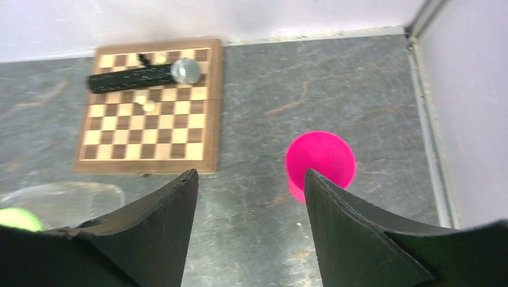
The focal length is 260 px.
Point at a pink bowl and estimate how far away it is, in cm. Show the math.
Pixel: (320, 152)
Edge pixels: (287, 173), (352, 152)
Apparent span = √((352 − 287)² + (173 − 152)²) = 68 px
True span ≈ 8.4 cm
Depth = focal length × true span / apparent span = 260 × 8.4 / 68 = 32.1 cm
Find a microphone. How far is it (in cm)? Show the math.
Pixel: (180, 72)
Edge pixels: (141, 55), (145, 87)
Apparent span = √((145 − 141)² + (87 − 55)²) = 32 px
True span ≈ 6.4 cm
Depth = focal length × true span / apparent span = 260 × 6.4 / 32 = 52.0 cm
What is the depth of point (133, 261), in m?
0.069
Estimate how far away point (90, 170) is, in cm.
50.5
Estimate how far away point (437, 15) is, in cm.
47.5
